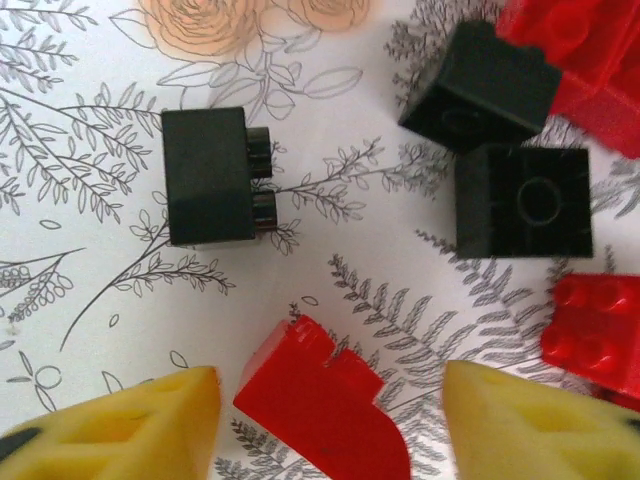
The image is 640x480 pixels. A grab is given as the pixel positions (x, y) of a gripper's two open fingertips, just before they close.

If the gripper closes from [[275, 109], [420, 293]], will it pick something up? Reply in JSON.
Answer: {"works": false, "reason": "slips"}

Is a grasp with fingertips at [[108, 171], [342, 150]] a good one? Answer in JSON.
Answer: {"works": true}

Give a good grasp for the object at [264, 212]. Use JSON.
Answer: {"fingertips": [[147, 195], [313, 190]]}

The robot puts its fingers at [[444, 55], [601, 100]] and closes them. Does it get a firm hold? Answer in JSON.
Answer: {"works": false, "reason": "finger_hits_object"}

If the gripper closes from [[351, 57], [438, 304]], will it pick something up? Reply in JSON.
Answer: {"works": false, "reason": "slips"}

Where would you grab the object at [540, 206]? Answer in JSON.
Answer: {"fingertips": [[421, 44], [555, 282]]}

